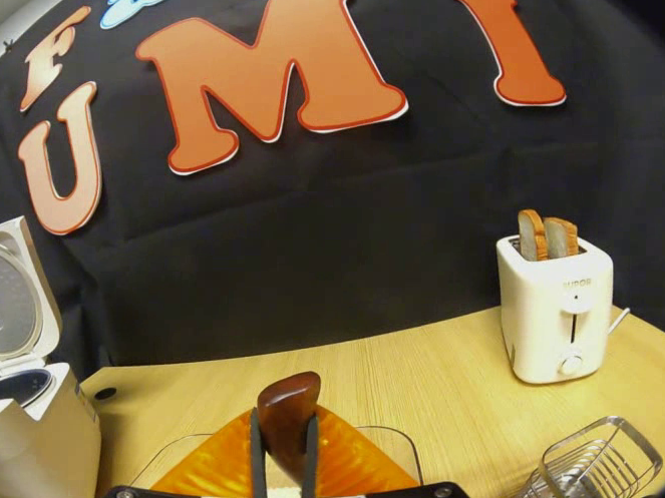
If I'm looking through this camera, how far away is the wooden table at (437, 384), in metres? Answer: 0.384 m.
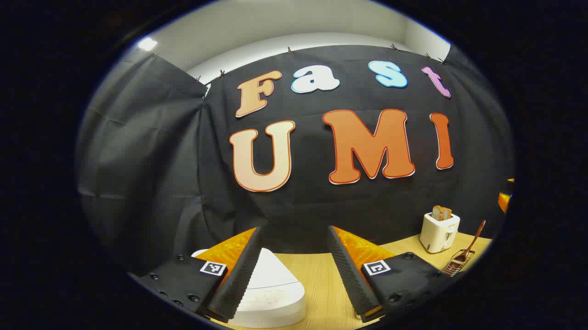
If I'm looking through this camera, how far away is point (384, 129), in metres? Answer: 0.507 m.
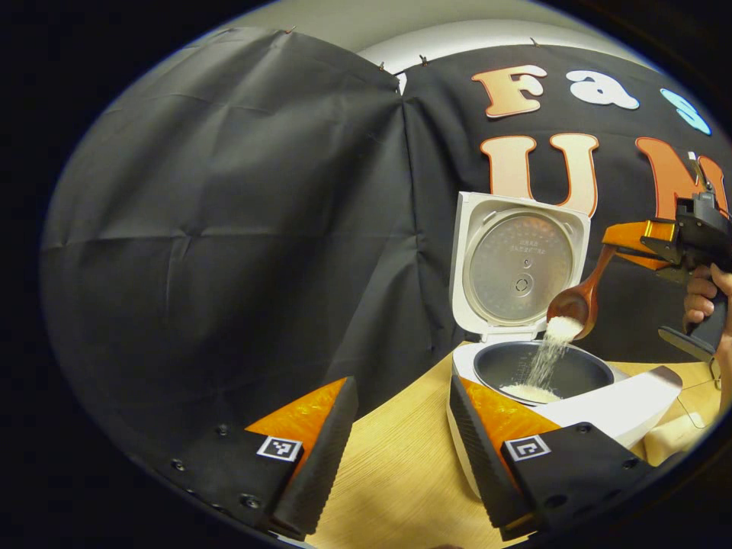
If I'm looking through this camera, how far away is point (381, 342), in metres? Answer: 0.722 m.
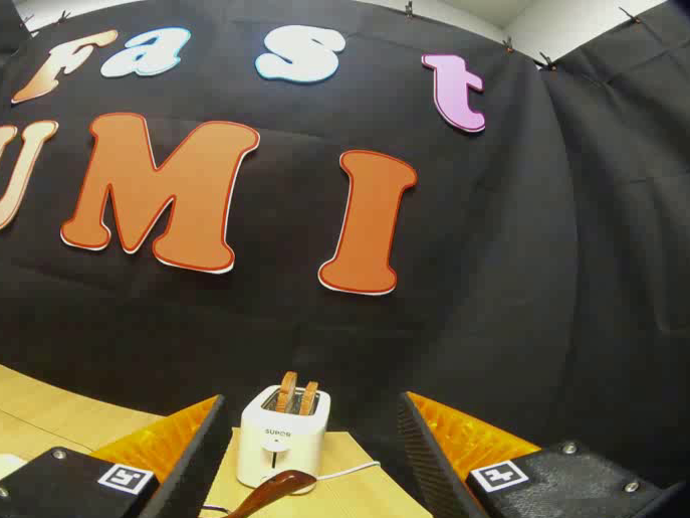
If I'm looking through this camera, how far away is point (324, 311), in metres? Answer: 0.631 m.
